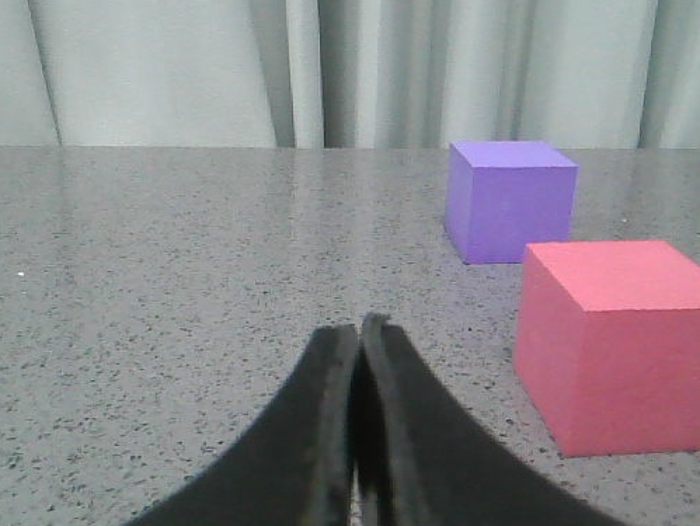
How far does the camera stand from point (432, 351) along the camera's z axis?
12.50 inches

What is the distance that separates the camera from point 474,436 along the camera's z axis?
8.2cm

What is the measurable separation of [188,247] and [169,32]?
272mm

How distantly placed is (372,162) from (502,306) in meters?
0.281

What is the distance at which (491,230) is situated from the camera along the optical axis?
39.8 centimetres

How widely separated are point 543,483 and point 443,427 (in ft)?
0.049

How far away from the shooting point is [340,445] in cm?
8.4

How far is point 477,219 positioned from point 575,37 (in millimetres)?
328

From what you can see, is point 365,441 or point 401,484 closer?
point 401,484

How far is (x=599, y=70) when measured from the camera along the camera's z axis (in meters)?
0.637

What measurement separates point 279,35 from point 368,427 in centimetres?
57.6

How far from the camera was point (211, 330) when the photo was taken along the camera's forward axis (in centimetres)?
33.1

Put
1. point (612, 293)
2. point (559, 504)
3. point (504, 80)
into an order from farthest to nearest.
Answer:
1. point (504, 80)
2. point (612, 293)
3. point (559, 504)

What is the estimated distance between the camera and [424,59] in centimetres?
65.7

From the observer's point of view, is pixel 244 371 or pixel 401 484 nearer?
pixel 401 484

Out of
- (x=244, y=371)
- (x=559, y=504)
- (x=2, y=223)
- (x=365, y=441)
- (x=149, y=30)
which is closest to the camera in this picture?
(x=559, y=504)

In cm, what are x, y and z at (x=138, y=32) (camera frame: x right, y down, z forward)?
(-18.8, -20.4, 60.2)

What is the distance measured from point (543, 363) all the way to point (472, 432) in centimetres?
19.6

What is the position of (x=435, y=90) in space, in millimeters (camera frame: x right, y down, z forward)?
(84, -170, 668)

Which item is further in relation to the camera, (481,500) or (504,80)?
(504,80)

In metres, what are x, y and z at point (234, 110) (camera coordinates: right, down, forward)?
(-0.107, -0.142, 0.633)

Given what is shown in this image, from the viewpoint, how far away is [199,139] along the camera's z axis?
642 mm

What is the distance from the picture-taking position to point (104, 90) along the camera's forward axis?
62.3 centimetres
